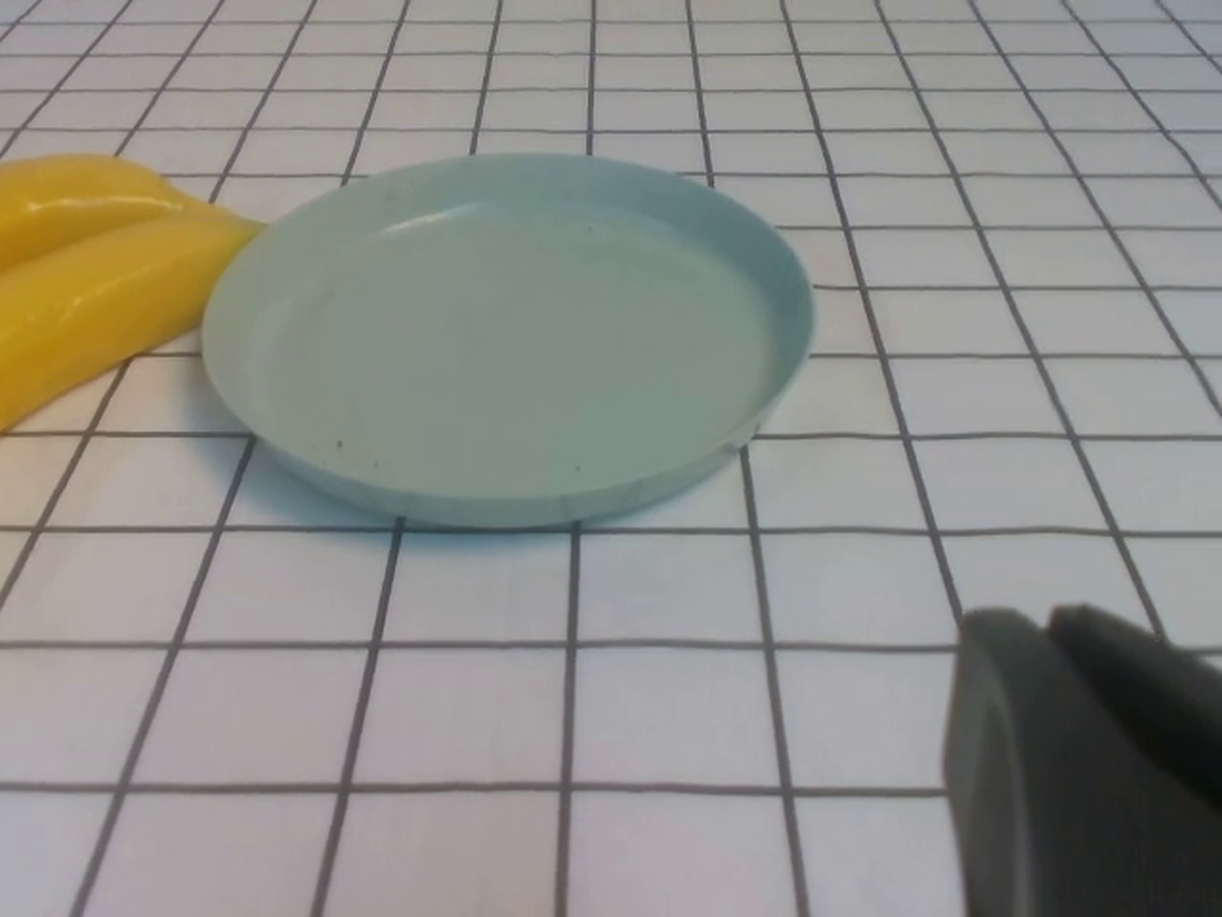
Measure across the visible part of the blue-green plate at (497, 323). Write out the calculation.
Actual size ≈ 19.1 cm
Edges: (201, 341), (810, 341)
Size in the image = 810 - 201 = 609 px
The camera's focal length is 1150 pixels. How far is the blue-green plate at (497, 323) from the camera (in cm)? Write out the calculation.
Depth = focal length · actual size / size in the image = 1150 · 19.1 / 609 = 36.1 cm
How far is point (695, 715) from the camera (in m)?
0.279
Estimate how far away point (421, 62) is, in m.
0.565
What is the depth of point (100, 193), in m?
0.393
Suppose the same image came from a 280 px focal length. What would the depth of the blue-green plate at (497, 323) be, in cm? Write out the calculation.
Depth = focal length · actual size / size in the image = 280 · 19.1 / 609 = 8.8 cm
